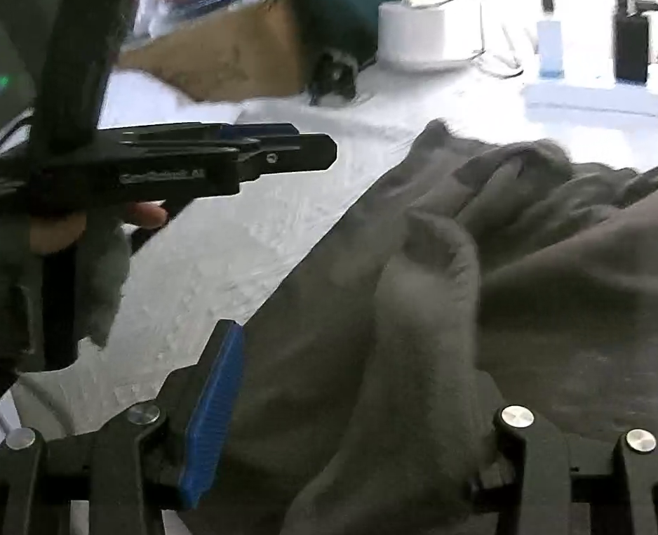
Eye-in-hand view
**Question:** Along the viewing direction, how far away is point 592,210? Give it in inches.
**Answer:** 8.9 in

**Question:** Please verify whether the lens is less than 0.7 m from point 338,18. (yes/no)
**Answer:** Yes

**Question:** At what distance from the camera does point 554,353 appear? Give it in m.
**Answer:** 0.186 m

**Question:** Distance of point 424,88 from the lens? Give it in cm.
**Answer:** 42.7 cm

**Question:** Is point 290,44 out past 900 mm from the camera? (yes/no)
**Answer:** No

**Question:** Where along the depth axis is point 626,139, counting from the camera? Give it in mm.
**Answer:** 283 mm

